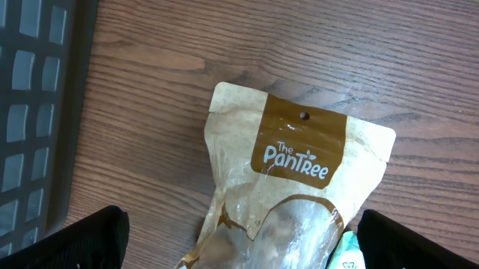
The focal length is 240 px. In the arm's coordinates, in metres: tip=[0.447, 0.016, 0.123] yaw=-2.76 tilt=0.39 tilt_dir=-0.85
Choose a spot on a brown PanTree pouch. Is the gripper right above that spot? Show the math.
Brown PanTree pouch: at (300, 156)
Going straight down, the gripper lands at: (254, 170)
Gap right in the image ~ 0.033 m
Gap up in the image ~ 0.010 m
Image right, in the arm's axes = (cos(yaw), sin(yaw)) = (cos(-2.76), sin(-2.76)) = (-0.928, -0.372)
Image up, in the arm's axes = (-sin(yaw), cos(yaw)) = (0.372, -0.928)
Move = gap right * image right + gap up * image up = 0.033 * (-0.928, -0.372) + 0.010 * (0.372, -0.928) = (-0.027, -0.022) m
New position = tip + move = (0.447, 0.016) + (-0.027, -0.022) = (0.420, -0.006) m
Length of the move = sqrt((-0.027)**2 + (-0.022)**2) = 0.035 m
Lined up (within 0.02 m)? 0.035 >= 0.02, so no
